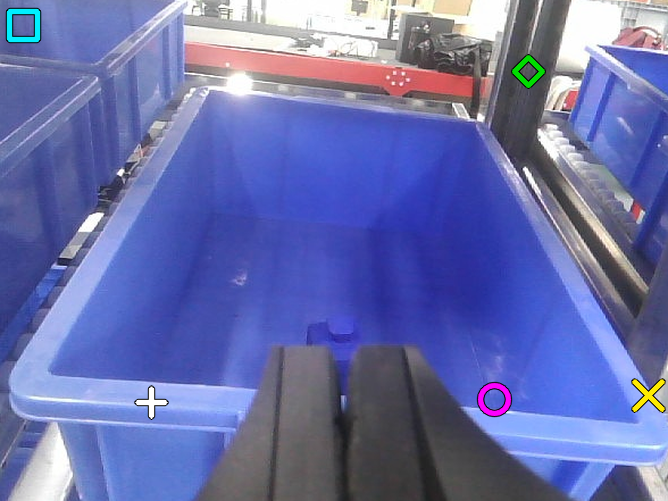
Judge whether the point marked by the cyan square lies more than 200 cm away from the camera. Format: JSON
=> {"answer": false}
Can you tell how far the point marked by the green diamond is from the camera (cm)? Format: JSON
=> {"answer_cm": 94}
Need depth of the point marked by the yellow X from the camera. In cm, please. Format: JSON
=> {"answer_cm": 33}
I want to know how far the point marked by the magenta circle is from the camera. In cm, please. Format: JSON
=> {"answer_cm": 50}
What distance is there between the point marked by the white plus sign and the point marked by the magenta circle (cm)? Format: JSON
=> {"answer_cm": 32}
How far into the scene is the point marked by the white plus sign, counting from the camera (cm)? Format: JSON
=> {"answer_cm": 29}
